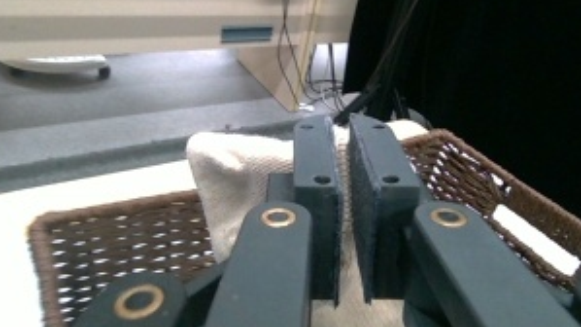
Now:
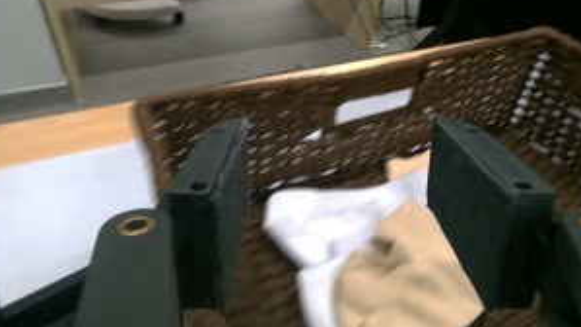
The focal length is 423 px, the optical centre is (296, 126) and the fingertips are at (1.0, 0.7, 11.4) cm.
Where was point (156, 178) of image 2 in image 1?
[46, 316]
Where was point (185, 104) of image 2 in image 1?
[87, 220]
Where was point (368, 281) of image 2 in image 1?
out of view
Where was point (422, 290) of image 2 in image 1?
out of view
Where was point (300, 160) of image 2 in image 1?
[212, 263]
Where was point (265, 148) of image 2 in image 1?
[175, 255]
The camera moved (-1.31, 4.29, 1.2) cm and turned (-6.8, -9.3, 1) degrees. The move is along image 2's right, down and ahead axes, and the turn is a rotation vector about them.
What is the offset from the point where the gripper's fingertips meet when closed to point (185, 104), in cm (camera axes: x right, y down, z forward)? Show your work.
Match in image 1: (87, 220)
Lens distortion: small
With the camera's turn undone = (87, 220) rotated by (6.8, 9.3, -1) degrees = (171, 167)
Shift in y = 167 - 104 = 63 px
Pixels from centre = 167 - 126 = 41 px
Depth = (focal length · move down - pixels from centre · move ahead) / shift = (423 · 4.29 - 41 · 1.2) / 63 = (1814.67 - 49.2) / 63 = 1765.47 / 63 = 28.0 cm
Right of the camera = (x - centre x) · depth / focal length = (185 - 296) · 28.0 / 423 = -7.3 cm
Down from the camera = (y - centre y) · depth / focal length = (104 - 126) · 28.0 / 423 = -1.5 cm
From the fingertips = (right, down, depth) - fingertips = (-7.3, -1.5, 28.0) - (1.0, 0.7, 11.4) = (-8.3, -2.2, 16.6) cm
Between the fingers? no
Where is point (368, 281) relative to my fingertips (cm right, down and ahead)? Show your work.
Match in image 1: out of view, so can't triangulate
Estimated depth ≈ 26.8 cm
Right of the camera = (x - centre x) · depth / focal length = (368 - 296) · 26.8 / 423 = 4.6 cm
Down from the camera = (y - centre y) · depth / focal length = (281 - 126) · 26.8 / 423 = 9.8 cm
From the fingertips = (right, down, depth) - fingertips = (4.6, 9.8, 26.8) - (1.0, 0.7, 11.4) = (3.6, 9.1, 15.4) cm
Between the fingers? no
